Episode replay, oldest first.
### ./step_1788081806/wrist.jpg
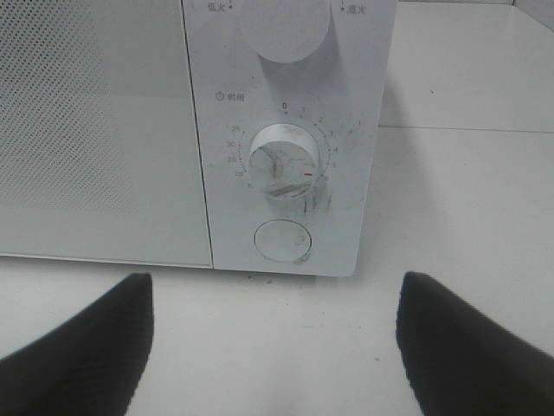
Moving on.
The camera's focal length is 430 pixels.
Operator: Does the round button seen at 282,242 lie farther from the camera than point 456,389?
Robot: Yes
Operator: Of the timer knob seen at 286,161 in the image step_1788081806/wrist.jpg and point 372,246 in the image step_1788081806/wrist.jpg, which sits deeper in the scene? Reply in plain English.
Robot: It's point 372,246 in the image step_1788081806/wrist.jpg.
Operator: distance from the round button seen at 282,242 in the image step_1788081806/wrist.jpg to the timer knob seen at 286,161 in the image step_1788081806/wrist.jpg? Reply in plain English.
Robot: It comes to 0.072 m.
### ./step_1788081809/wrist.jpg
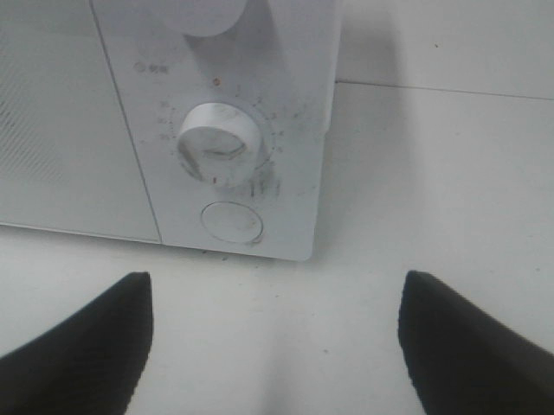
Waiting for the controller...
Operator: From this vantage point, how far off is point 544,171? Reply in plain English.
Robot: The camera is 0.358 m from point 544,171.
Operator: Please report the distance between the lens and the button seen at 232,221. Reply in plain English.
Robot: Approximately 0.244 m.
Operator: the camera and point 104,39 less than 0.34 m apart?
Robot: Yes
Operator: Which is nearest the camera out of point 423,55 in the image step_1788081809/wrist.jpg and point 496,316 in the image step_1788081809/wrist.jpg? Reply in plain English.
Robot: Point 496,316 in the image step_1788081809/wrist.jpg, I think.
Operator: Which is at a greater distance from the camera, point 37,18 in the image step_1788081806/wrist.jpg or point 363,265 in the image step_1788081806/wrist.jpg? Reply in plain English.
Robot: My answer is point 363,265 in the image step_1788081806/wrist.jpg.
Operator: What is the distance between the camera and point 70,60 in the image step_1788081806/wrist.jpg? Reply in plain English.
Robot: Roughly 0.214 m from the viewpoint.
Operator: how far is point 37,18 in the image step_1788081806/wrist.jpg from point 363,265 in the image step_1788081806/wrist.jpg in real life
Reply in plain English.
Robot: 0.249 m or so.
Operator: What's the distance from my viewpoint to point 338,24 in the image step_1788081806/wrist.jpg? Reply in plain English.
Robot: Around 0.191 m.
